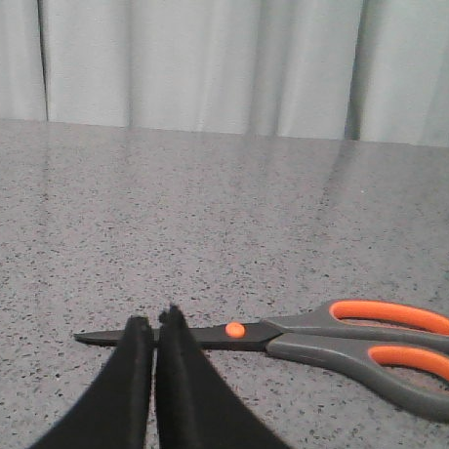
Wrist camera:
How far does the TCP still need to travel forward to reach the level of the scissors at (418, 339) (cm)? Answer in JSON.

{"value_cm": 11.3}

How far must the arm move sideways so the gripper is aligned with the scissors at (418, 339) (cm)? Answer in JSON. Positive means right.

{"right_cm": 13.6}

